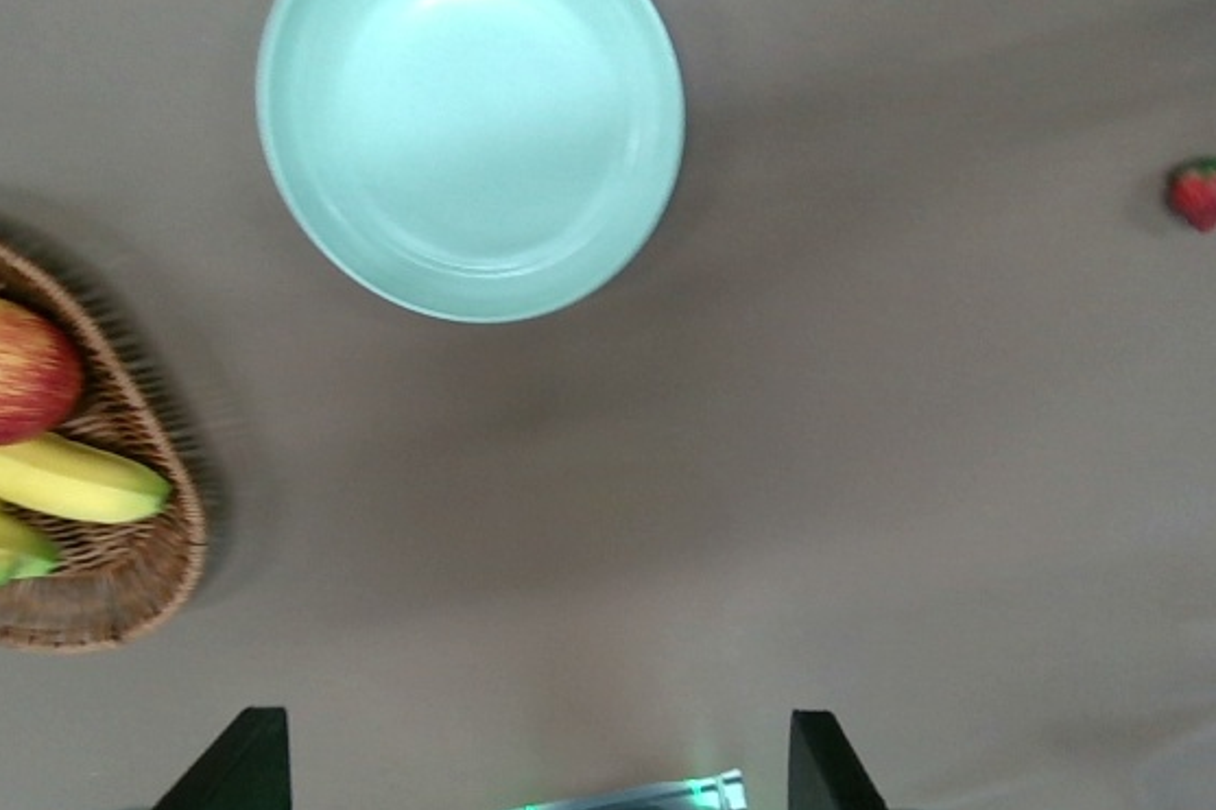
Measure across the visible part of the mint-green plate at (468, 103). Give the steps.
Actual size: about 20.0 cm
Opposite edges: (256, 104), (684, 104)
Apparent size = 684 - 256 = 428 px
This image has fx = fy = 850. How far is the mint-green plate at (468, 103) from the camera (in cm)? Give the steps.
Distance = focal length * actual size / apparent size = 850 * 20.0 / 428 = 39.7 cm
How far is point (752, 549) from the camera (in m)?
0.550
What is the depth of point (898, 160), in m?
0.443
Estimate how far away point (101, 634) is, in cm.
52.7
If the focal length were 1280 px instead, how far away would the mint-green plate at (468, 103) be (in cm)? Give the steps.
Distance = focal length * actual size / apparent size = 1280 * 20.0 / 428 = 59.8 cm
